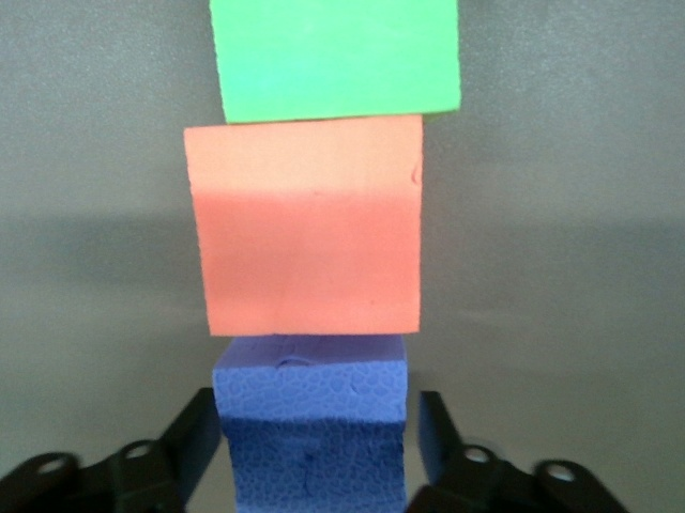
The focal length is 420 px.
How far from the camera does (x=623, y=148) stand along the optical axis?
0.509ft

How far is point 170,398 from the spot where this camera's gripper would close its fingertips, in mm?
76

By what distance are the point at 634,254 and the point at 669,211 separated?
21mm

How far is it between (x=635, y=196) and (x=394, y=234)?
0.383ft

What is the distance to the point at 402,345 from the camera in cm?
12.5

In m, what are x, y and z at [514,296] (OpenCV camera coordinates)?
(0.070, 0.015, 0.172)

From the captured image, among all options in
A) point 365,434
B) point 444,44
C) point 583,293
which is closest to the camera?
point 444,44

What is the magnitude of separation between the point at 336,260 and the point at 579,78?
11.8 cm

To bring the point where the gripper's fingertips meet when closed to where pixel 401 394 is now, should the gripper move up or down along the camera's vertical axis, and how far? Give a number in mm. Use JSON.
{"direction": "up", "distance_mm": 24}

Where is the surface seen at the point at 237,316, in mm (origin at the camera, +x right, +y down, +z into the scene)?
(-29, 15, 110)

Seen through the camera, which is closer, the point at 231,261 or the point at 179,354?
the point at 231,261

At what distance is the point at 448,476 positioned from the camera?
9.8 cm

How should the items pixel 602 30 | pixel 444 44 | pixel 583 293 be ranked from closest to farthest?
pixel 444 44 → pixel 602 30 → pixel 583 293

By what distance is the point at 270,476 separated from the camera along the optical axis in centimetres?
12.7

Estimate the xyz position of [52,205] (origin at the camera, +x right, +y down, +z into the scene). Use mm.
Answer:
(-121, -23, 170)

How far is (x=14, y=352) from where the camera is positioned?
0.19 m

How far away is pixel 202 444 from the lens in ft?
0.45

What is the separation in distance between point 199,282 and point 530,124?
14.7 centimetres

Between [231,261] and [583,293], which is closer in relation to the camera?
[231,261]

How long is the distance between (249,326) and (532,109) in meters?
0.13

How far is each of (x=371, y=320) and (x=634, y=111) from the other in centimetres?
13.0

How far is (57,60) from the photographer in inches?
6.11

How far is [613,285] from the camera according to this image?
0.555 ft

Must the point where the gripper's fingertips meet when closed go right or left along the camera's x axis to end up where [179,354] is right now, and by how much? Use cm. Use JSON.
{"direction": "left", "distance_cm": 6.5}

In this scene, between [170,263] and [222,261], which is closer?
[222,261]

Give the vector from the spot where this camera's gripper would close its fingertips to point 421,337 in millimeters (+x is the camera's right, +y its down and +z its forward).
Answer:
(43, -29, 15)

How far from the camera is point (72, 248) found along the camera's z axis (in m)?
0.17
